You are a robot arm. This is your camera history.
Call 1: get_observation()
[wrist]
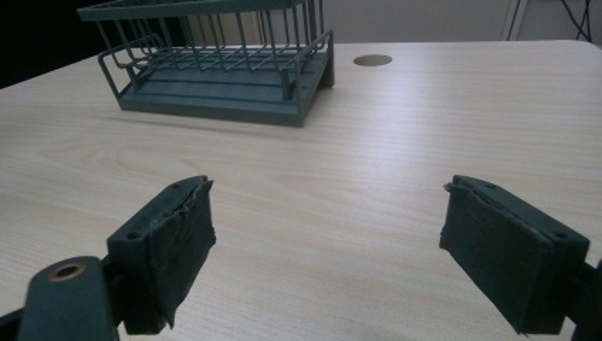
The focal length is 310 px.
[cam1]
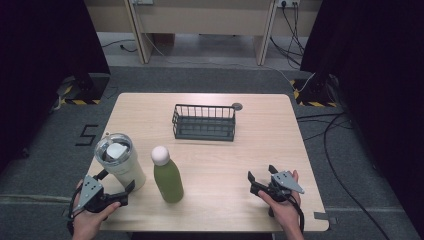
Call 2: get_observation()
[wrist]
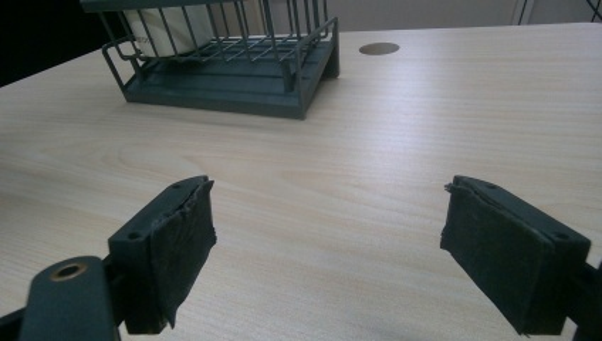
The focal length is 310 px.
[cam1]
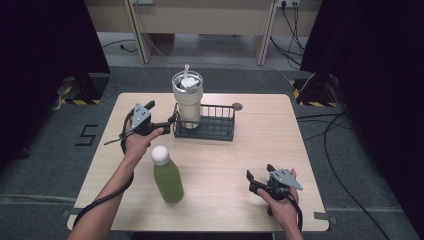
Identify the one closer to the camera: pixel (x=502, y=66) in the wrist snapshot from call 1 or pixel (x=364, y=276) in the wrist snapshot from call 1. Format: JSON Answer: {"estimate": "pixel (x=364, y=276) in the wrist snapshot from call 1"}
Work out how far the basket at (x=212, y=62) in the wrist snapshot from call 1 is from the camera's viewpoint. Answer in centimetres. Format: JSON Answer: {"estimate_cm": 33.9}
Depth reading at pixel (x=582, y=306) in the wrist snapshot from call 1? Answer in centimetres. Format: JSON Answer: {"estimate_cm": 6.1}
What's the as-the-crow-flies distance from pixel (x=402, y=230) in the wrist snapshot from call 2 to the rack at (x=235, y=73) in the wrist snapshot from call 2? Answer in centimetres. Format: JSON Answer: {"estimate_cm": 22.6}
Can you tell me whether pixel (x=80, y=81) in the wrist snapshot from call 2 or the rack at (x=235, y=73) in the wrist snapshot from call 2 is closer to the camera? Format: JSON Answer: {"estimate": "rack at (x=235, y=73) in the wrist snapshot from call 2"}
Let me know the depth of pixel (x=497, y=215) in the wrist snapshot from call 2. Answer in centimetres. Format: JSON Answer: {"estimate_cm": 7.5}
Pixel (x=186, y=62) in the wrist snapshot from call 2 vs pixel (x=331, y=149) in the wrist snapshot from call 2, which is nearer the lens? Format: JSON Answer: {"estimate": "pixel (x=331, y=149) in the wrist snapshot from call 2"}
